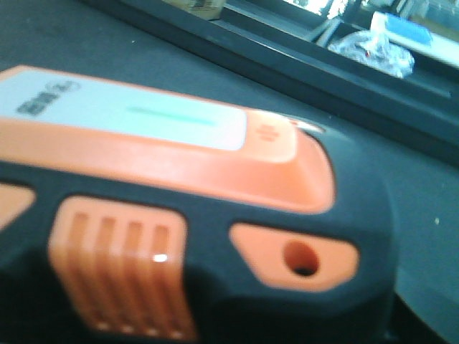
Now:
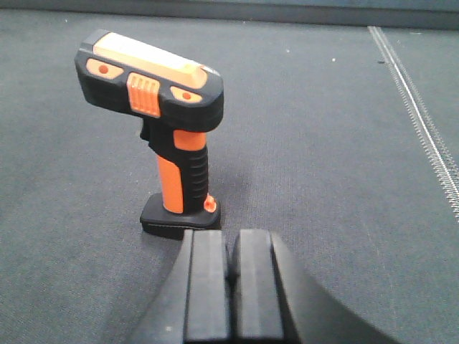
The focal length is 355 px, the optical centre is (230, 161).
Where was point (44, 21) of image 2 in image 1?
[89, 32]
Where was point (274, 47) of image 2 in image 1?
hidden
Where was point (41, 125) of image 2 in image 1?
hidden
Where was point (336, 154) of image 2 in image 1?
out of view
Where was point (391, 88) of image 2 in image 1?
out of view
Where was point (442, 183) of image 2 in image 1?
out of view
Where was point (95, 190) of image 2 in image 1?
out of view
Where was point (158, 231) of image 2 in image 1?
out of view
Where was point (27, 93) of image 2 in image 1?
hidden
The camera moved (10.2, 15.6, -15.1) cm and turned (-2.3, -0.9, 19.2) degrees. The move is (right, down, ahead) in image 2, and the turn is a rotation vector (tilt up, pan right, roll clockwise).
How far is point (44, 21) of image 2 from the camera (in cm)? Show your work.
Match in image 1: (89, 32)
Lens distortion: small
Corrected for the turn = (89, 32) rotated by (2.3, 0.9, -19.2) degrees = (57, 70)
Disparity in y = 70 - 21 = 49 px
Pixels from centre = 70 - 161 = -91 px
Depth = (focal length * move down - pixels from centre * move ahead) / disparity = (355 * 15.6 - (-91) * (-15.1)) / 49 = (5538 - 1374.1) / 49 = 4163.9 / 49 = 85.0 cm
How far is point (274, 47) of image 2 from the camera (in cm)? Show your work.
Match in image 1: hidden, so can't triangulate
Depth by eye ~ 73.5 cm
